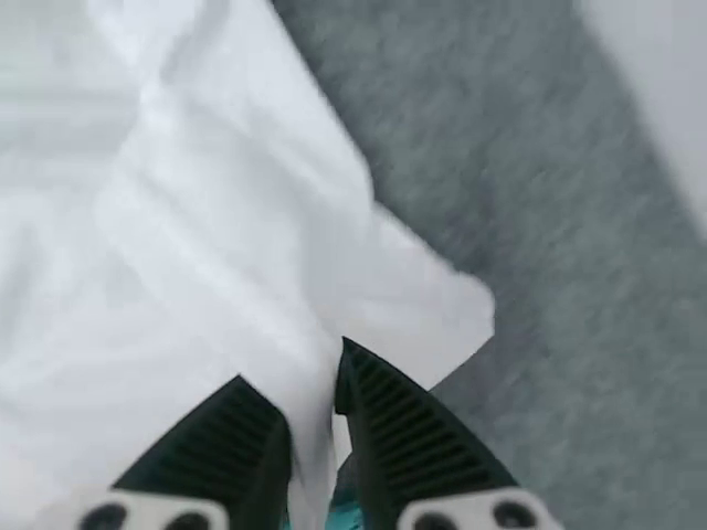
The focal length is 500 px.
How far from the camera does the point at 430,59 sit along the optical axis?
0.837ft

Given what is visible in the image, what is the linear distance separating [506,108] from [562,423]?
199mm

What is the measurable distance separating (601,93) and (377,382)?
0.27 meters

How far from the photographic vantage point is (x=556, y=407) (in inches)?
12.48

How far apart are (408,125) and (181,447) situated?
8.02 inches

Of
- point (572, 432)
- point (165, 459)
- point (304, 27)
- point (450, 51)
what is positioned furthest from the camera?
point (572, 432)

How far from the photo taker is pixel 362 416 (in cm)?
10.3

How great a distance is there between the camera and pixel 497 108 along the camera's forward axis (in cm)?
27.4

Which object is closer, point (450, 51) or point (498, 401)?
point (450, 51)

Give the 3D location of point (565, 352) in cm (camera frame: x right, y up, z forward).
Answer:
(12.6, -5.5, 31.4)

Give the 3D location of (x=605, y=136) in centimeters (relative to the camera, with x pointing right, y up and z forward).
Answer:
(14.8, 7.9, 30.6)

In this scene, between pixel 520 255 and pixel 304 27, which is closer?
pixel 304 27

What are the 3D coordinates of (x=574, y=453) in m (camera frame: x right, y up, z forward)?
(0.139, -0.123, 0.329)

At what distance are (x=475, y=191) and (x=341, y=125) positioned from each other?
0.278 ft

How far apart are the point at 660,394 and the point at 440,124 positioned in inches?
9.96

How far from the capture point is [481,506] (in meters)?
0.07

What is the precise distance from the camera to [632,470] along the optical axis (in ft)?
1.16

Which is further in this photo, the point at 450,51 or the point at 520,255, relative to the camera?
the point at 520,255

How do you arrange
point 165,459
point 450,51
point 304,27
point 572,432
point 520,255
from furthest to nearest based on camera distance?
point 572,432, point 520,255, point 450,51, point 304,27, point 165,459

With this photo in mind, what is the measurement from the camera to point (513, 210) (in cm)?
28.6

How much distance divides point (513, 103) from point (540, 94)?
20mm

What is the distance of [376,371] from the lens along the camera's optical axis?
118 mm

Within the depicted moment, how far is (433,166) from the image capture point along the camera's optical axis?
0.26 metres
